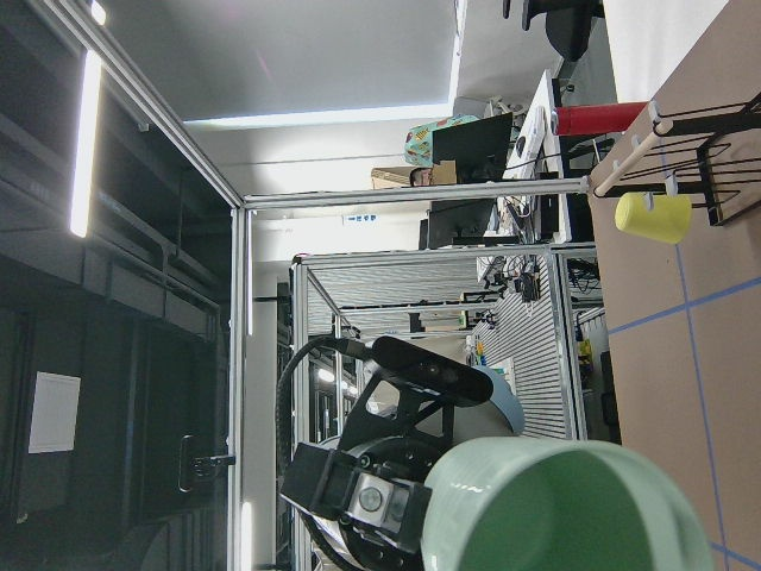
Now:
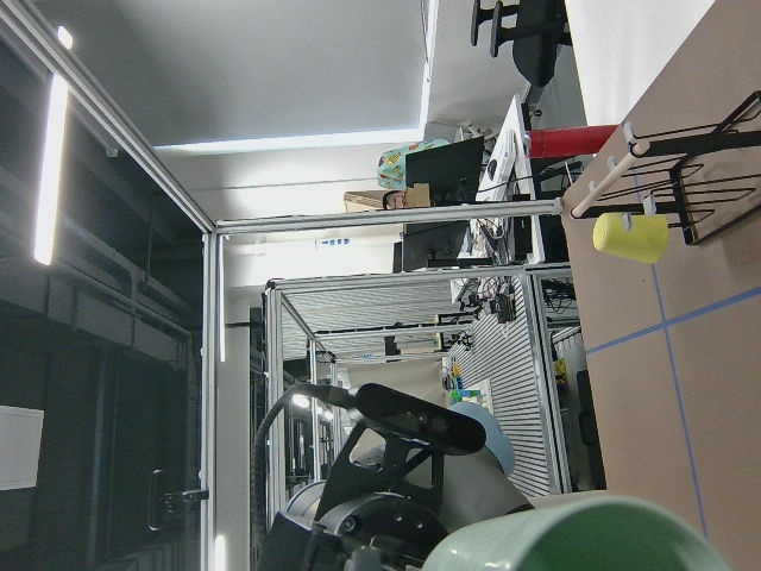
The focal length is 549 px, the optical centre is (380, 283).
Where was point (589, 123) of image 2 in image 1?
[619, 99]
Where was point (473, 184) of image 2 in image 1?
[501, 162]
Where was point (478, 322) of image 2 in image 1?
[503, 301]
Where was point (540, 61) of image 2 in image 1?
[573, 34]
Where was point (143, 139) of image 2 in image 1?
[172, 114]
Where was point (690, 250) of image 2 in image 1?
[714, 231]
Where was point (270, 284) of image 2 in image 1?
[296, 259]
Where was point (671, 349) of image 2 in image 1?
[692, 329]
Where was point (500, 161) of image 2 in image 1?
[528, 138]
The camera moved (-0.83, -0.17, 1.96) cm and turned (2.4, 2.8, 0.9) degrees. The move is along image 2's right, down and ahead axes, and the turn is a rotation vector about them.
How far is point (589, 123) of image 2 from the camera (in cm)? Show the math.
Match in image 1: (619, 99)
Lens distortion: small
With the camera's turn undone = (619, 99) rotated by (-2.4, -2.8, -0.9) degrees = (582, 124)
Parallax in x = 582 - 589 = -7 px, too small to triangulate
Estimated depth ≈ 146.1 cm
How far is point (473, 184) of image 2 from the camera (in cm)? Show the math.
Match in image 1: (501, 162)
Lens distortion: small
With the camera's turn undone = (501, 162) rotated by (-2.4, -2.8, -0.9) degrees = (471, 185)
Parallax in x = 471 - 473 = -2 px, too small to triangulate
Estimated depth ≈ 228.0 cm
